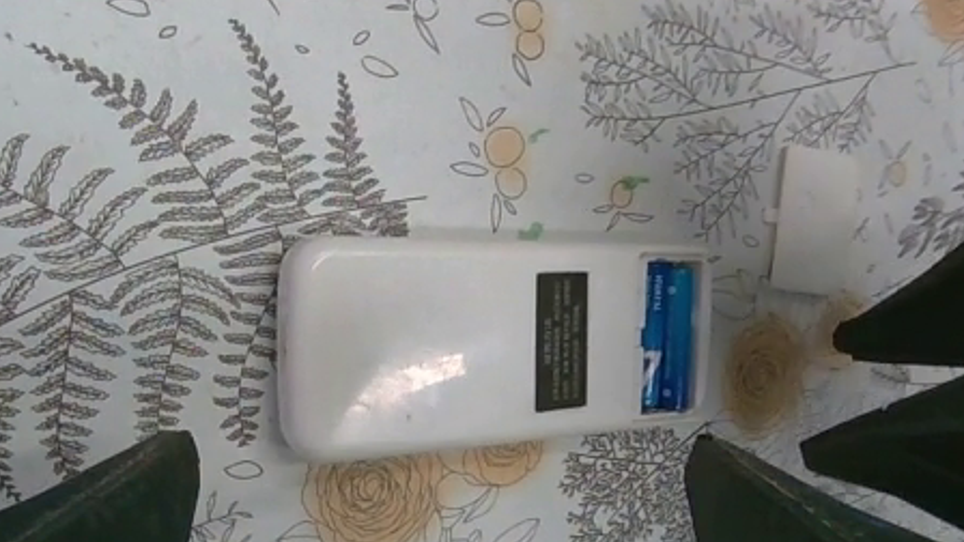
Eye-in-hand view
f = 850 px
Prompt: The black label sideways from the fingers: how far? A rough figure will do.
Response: Right: 0.03 m.

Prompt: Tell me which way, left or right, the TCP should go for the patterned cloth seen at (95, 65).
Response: Left.

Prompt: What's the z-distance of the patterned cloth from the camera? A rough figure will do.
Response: 0.18 m.

